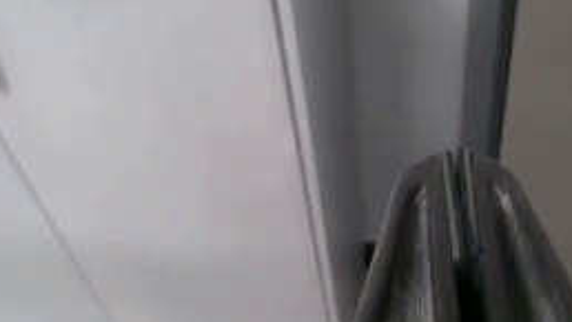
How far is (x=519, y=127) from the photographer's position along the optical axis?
711 mm

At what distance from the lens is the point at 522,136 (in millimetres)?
723

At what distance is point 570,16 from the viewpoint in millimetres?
601

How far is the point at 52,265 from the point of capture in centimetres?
95.3
